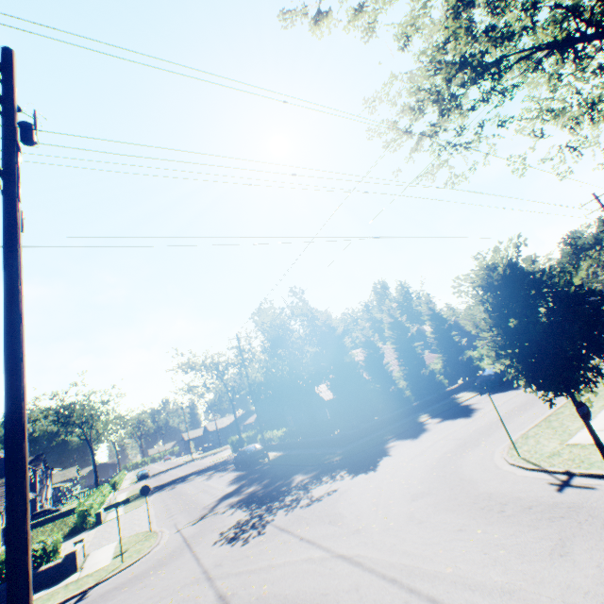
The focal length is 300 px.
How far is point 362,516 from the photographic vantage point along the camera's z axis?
9562 mm

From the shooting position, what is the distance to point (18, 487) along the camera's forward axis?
347cm

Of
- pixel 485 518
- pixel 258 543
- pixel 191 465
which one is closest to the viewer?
pixel 485 518

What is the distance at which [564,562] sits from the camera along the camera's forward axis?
5.21 metres

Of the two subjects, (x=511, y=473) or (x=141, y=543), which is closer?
(x=511, y=473)

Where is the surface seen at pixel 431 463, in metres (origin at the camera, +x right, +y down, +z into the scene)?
(5.26, 6.57, 12.25)

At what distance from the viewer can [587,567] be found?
4.95 m

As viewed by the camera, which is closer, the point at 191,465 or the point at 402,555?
the point at 402,555

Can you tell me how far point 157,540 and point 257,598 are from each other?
32.9 feet

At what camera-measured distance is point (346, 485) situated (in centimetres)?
1313

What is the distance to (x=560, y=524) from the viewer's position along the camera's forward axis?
20.4ft

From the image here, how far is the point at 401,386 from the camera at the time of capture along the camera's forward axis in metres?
27.5

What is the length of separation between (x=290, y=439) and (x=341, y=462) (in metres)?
14.1

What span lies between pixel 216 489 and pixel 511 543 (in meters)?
21.3

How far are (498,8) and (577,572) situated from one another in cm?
1868

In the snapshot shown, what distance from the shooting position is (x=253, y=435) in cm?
4922

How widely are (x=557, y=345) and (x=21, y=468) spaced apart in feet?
37.2

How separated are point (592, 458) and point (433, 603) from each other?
6.40 metres

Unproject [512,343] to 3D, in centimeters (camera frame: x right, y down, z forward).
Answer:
(623, 121, 892)

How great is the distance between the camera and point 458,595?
207 inches

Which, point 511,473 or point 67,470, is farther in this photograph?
point 67,470

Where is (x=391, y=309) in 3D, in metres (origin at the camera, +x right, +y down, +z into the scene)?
(9.30, 0.74, 31.48)

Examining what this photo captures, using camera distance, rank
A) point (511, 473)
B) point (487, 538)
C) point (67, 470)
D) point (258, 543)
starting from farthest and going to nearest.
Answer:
point (67, 470) > point (258, 543) > point (511, 473) > point (487, 538)
